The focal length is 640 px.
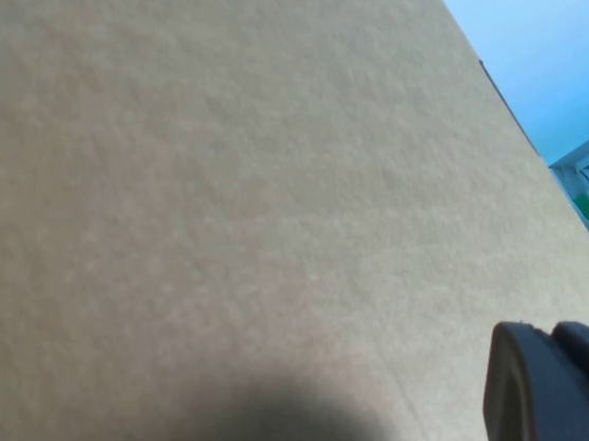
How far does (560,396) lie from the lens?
0.09 m

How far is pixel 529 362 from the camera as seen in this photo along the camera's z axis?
0.316ft

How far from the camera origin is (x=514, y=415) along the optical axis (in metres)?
0.10

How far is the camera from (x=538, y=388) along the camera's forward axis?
0.291ft

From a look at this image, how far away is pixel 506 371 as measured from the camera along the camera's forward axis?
0.10 meters

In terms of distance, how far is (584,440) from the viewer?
3.00 inches
